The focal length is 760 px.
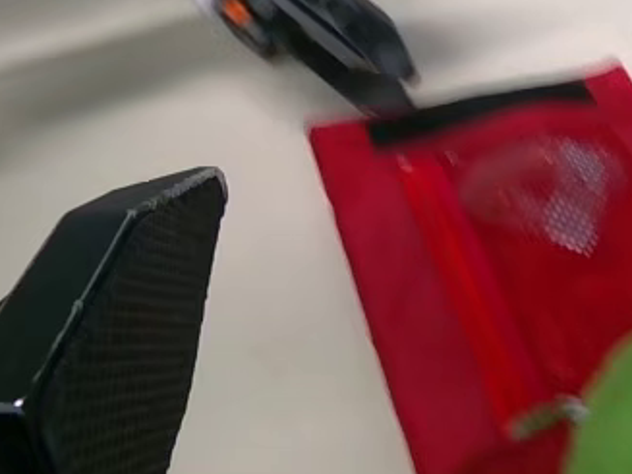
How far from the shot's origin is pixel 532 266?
309 mm

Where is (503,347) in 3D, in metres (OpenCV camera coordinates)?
(0.072, 0.042, 0.289)

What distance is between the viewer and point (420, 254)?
0.321 m

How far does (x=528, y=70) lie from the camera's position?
15.83 inches

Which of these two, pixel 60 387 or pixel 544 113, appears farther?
pixel 544 113

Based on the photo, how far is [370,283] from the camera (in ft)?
1.039

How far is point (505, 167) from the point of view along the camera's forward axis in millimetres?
342

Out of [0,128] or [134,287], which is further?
[0,128]

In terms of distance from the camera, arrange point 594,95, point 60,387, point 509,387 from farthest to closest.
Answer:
point 594,95
point 509,387
point 60,387

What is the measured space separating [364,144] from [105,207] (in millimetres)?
288

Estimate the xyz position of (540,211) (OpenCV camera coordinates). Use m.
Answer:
(0.098, -0.011, 0.324)

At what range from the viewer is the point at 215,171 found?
0.100 m

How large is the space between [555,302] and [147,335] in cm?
24.6

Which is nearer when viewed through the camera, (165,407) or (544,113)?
(165,407)

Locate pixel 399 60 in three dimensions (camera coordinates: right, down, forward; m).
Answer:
(0.037, -0.079, 0.331)

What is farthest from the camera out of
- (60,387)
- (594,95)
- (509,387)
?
(594,95)

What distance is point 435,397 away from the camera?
0.923 ft

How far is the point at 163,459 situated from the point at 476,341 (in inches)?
8.85

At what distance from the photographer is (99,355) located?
6.9 cm

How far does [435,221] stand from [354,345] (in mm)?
66

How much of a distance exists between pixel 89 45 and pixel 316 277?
20.9cm

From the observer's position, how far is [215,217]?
0.323 feet

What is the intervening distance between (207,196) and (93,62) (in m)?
0.358
